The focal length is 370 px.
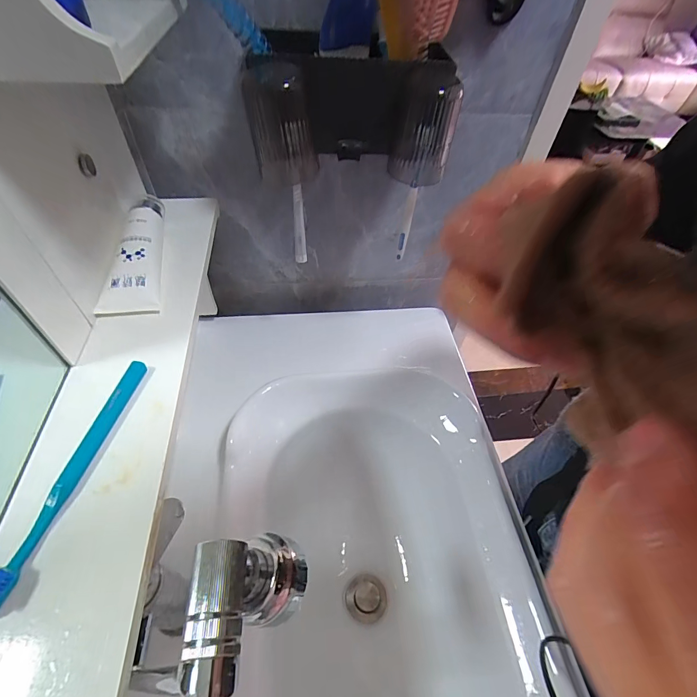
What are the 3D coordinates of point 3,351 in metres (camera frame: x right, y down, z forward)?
(-0.295, 0.003, 0.320)

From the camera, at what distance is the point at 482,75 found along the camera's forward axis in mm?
473

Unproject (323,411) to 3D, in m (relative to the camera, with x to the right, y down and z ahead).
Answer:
(-0.037, 0.095, 0.557)

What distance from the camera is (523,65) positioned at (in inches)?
18.85

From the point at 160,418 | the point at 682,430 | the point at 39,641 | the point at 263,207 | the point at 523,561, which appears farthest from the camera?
the point at 263,207

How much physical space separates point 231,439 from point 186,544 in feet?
0.450

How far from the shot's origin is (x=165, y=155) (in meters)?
0.490

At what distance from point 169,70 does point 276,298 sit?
1.254ft

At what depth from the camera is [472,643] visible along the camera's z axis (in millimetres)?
460

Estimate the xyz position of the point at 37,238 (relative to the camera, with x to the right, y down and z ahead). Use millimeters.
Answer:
(-242, -85, 290)

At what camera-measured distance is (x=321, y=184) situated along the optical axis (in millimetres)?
538

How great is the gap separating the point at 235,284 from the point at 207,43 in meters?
0.367

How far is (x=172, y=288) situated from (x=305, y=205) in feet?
0.932

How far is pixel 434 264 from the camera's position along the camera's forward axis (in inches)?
27.83

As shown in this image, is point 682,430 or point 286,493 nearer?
point 682,430

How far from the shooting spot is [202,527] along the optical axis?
48.5 centimetres

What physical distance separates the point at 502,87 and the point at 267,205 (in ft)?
1.166

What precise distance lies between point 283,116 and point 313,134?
4.3 cm

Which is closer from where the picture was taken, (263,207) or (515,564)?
(515,564)

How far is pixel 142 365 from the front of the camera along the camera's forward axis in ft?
1.049

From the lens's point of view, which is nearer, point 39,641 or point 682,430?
point 682,430

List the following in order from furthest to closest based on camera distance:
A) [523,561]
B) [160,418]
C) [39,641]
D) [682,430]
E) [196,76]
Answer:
1. [523,561]
2. [196,76]
3. [160,418]
4. [39,641]
5. [682,430]

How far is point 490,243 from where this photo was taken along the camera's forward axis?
4.89 inches
